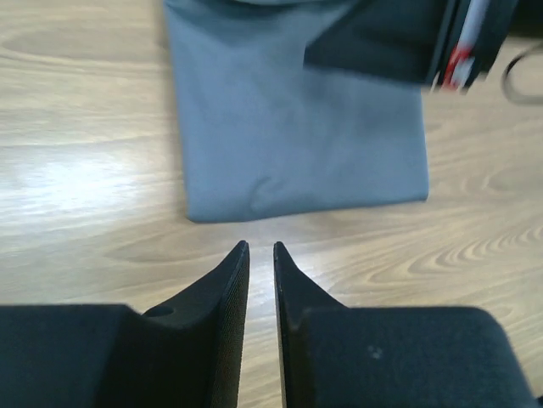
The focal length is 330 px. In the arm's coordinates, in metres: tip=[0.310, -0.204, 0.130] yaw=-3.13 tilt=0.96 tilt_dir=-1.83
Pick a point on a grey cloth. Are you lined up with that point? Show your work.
Grey cloth: pixel (283, 138)
Spot straight below the gripper: (213, 237)
Gap right in the picture ≈ 0.054 m
Gap up in the picture ≈ 0.078 m
Picture right, in the arm's axes = (cos(yaw), sin(yaw)) = (cos(-3.13), sin(-3.13)) = (-1.000, -0.012)
Picture up, in the arm's axes = (-sin(yaw), cos(yaw)) = (0.012, -1.000)
Move = gap right · picture right + gap up · picture up = 0.054 · (-1.000, -0.012) + 0.078 · (0.012, -1.000) = (-0.053, -0.079) m
Goal = tip + move = (0.310, -0.204) + (-0.053, -0.079) = (0.257, -0.283) m
Length of the move = √((-0.053)² + (-0.079)²) = 0.095 m
Lined up (within 0.02 m)? 0.095 ≥ 0.02, so no
